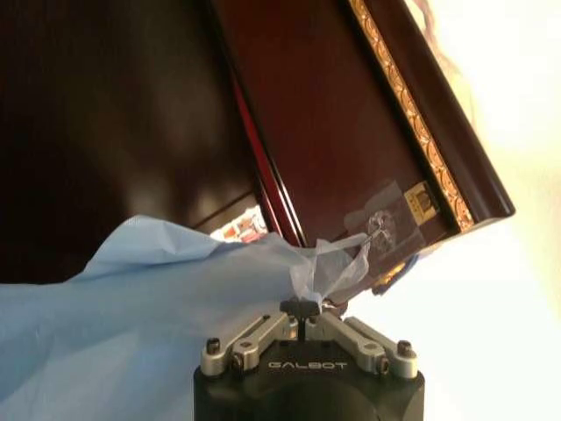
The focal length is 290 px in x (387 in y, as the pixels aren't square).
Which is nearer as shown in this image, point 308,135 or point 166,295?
point 166,295

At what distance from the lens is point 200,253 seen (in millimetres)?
233

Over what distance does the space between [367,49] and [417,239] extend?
0.15 metres

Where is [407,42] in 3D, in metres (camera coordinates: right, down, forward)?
(0.125, -0.131, 0.291)

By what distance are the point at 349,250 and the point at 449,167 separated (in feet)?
0.37

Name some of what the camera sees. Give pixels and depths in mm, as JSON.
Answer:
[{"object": "desk", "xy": [332, 114], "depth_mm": 297}, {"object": "garbage bag", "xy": [150, 298], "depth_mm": 224}]

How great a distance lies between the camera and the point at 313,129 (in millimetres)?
297

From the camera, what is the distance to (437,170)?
0.27 m

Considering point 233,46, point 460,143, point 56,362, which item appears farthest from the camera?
point 233,46

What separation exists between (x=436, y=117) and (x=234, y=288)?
0.23 m

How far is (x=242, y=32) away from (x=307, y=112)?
10.1 centimetres

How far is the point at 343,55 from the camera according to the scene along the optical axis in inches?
11.95

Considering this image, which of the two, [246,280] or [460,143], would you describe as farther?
[460,143]

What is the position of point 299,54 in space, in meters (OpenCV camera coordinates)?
(0.015, -0.128, 0.308)

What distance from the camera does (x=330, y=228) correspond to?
28.3 cm

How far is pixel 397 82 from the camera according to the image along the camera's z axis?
0.940ft

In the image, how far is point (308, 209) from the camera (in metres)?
0.29

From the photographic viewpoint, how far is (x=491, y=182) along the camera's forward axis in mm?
264
